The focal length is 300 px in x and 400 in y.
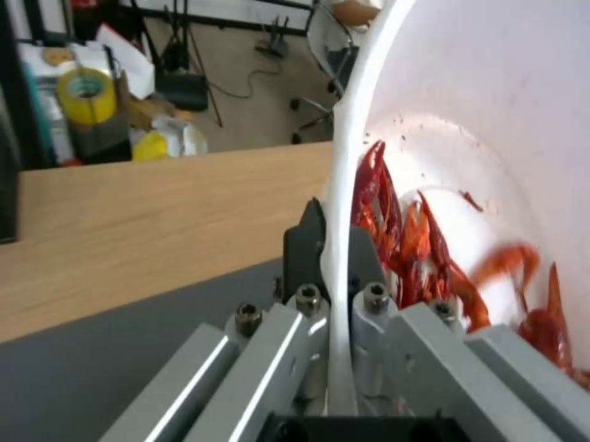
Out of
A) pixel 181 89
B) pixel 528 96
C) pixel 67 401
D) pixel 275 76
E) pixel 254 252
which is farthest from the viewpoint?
pixel 275 76

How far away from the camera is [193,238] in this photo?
1.800 feet

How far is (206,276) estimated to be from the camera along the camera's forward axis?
519mm

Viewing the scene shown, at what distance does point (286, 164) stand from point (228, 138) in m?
1.260

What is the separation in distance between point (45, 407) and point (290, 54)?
9.020ft

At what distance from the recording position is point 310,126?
7.202 feet

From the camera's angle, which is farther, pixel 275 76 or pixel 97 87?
pixel 275 76

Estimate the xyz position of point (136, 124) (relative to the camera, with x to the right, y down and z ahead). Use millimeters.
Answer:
(-828, -385, 1537)

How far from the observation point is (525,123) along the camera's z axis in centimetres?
20.5

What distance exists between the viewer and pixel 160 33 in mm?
2230

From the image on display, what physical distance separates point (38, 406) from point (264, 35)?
9.309 ft

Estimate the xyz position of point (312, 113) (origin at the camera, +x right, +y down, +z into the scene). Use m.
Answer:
(0.133, -0.652, 2.362)

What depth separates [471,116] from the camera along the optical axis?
0.215 metres

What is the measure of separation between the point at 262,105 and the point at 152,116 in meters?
0.844

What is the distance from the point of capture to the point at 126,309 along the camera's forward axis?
17.64 inches

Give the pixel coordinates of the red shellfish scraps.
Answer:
[418, 245]

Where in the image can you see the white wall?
[341,245]

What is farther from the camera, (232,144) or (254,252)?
(232,144)

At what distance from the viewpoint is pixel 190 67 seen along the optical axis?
208.2 centimetres
